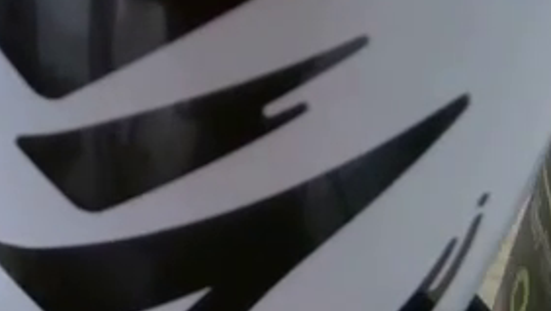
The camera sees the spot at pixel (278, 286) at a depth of 61 mm.
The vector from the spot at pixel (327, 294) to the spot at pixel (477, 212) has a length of 17 mm.
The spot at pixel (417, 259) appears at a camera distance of 65 mm.
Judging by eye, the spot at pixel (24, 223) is 56 mm from the camera.
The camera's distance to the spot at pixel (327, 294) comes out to 63 mm.
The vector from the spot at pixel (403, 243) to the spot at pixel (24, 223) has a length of 36 mm.
